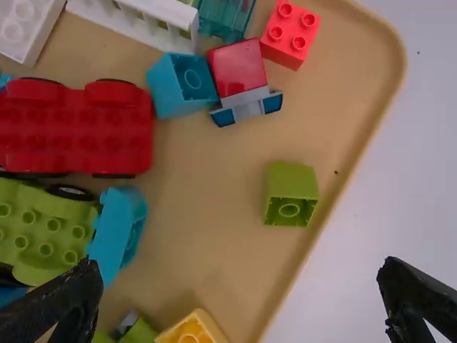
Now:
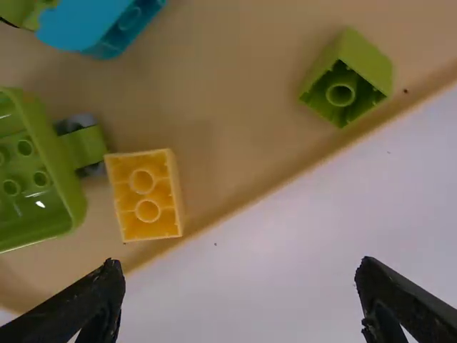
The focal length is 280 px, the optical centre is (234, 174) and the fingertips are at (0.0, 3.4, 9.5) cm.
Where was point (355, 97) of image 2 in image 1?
[300, 207]
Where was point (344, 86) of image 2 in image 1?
[289, 205]
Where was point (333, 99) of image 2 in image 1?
[286, 213]
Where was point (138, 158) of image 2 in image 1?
[178, 328]
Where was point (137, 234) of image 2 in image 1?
out of view
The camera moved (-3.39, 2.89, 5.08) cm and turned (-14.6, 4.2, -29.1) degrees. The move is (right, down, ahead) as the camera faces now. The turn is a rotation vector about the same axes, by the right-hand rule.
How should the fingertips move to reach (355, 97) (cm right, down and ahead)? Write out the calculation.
Match in image 1: (300, 207)
Lens distortion: small
Without the rotation = (300, 207) rotated by (14.6, -4.2, 29.1) degrees = (273, 161)
Parallax in x = 273 - 355 = -82 px
Pixels from centre = 273 - 234 = 39 px
Depth = (focal length × move right - pixels from centre × move ahead) / parallax = (280 × (-3.39) - 39 × 5.08) / (-82) = (-949.2 - 198.12) / (-82) = -1147.32 / (-82) = 14.0 cm
Right of the camera = (x - centre x) × depth / focal length = (355 - 234) × 14.0 / 280 = 6.0 cm
Down from the camera = (y - centre y) × depth / focal length = (97 - 174) × 14.0 / 280 = -3.9 cm
Offset = (right, down, depth) - fingertips = (6.0, -3.9, 14.0) - (0.0, 3.4, 9.5) = (6.0, -7.3, 4.5) cm
Between the fingers? no
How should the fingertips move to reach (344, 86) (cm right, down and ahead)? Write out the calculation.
Match in image 1: (289, 205)
Lens distortion: small
Without the rotation = (289, 205) rotated by (14.6, -4.2, 29.1) degrees = (264, 154)
Parallax in x = 264 - 344 = -80 px
Pixels from centre = 264 - 234 = 30 px
Depth = (focal length × move right - pixels from centre × move ahead) / parallax = (280 × (-3.39) - 30 × 5.08) / (-80) = (-949.2 - 152.4) / (-80) = -1101.6 / (-80) = 13.8 cm
Right of the camera = (x - centre x) × depth / focal length = (344 - 234) × 13.8 / 280 = 5.4 cm
Down from the camera = (y - centre y) × depth / focal length = (86 - 174) × 13.8 / 280 = -4.3 cm
Offset = (right, down, depth) - fingertips = (5.4, -4.3, 13.8) - (0.0, 3.4, 9.5) = (5.4, -7.7, 4.3) cm
Between the fingers? no
